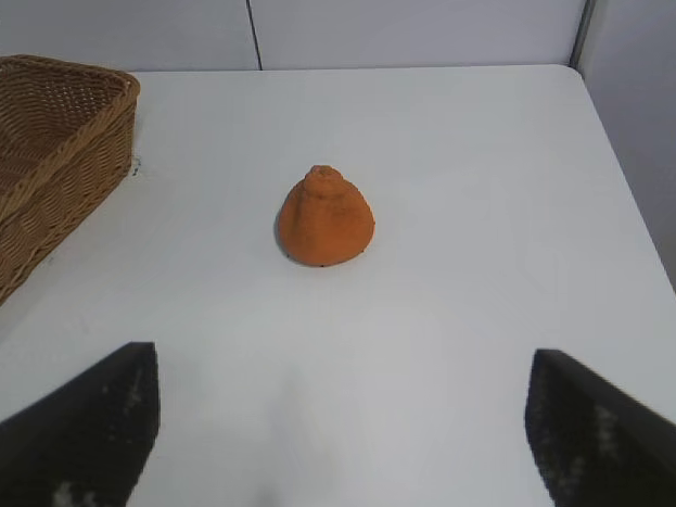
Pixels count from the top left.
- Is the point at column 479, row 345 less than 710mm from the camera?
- yes
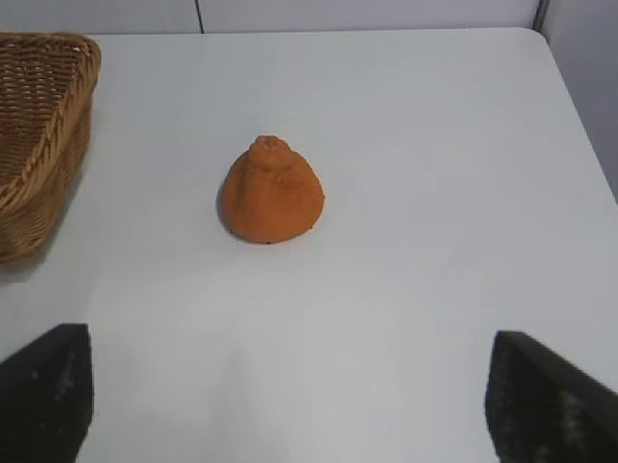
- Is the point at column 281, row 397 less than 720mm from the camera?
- yes
